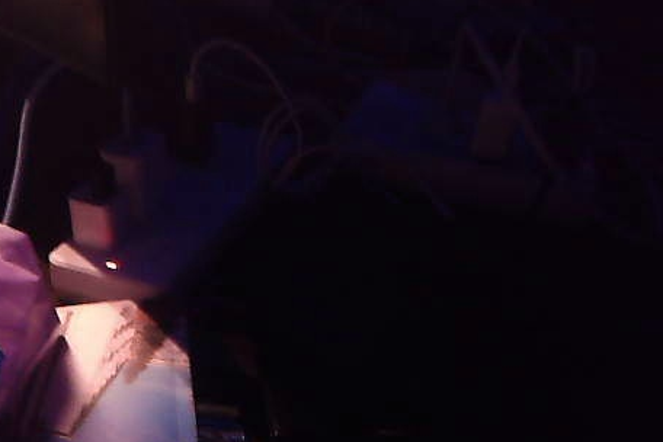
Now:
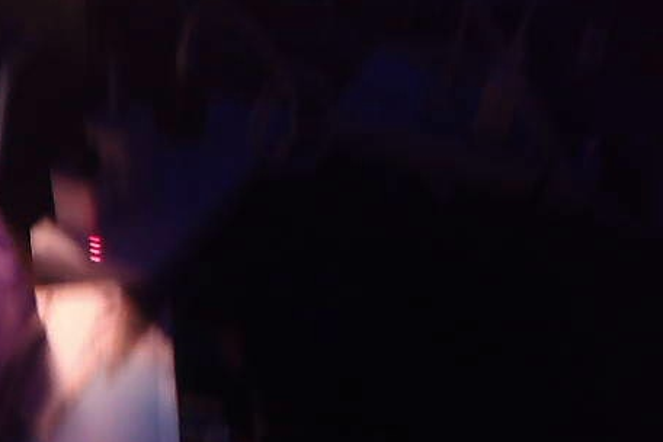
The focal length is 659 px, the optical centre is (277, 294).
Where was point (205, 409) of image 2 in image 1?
[221, 414]
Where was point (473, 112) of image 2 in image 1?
[472, 132]
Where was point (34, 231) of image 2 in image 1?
[53, 254]
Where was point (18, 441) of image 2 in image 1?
out of view
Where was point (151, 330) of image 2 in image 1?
[168, 342]
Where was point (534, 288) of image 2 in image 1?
[538, 296]
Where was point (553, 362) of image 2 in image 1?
[560, 365]
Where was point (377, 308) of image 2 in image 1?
[385, 318]
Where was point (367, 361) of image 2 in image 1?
[377, 367]
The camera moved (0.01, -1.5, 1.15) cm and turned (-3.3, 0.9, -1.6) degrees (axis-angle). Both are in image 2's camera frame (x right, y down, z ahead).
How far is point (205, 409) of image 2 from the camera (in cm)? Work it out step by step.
Match in image 1: (221, 414)
Lens distortion: small
With the camera's turn undone = (221, 414) rotated by (3.3, -0.9, 1.6) degrees = (208, 374)
Parallax in y = 374 − 409 = -35 px
Pixels from centre = 374 − 294 = 80 px
Depth = (focal length × move down − pixels from centre × move ahead) / parallax = (659 × (-1.5) − 80 × 1.15) / (-35) = (-988.5 − 92) / (-35) = -1080.5 / (-35) = 30.9 cm
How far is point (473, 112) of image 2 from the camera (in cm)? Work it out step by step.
Match in image 1: (472, 132)
Lens distortion: small
With the camera's turn undone = (472, 132) rotated by (3.3, -0.9, 1.6) degrees = (469, 97)
Parallax in y = 97 − 112 = -15 px
Pixels from centre = 97 − 294 = -197 px
Depth = (focal length × move down − pixels from centre × move ahead) / parallax = (659 × (-1.5) − (-197) × 1.15) / (-15) = (-988.5 − (-226.55)) / (-15) = -761.95 / (-15) = 50.8 cm
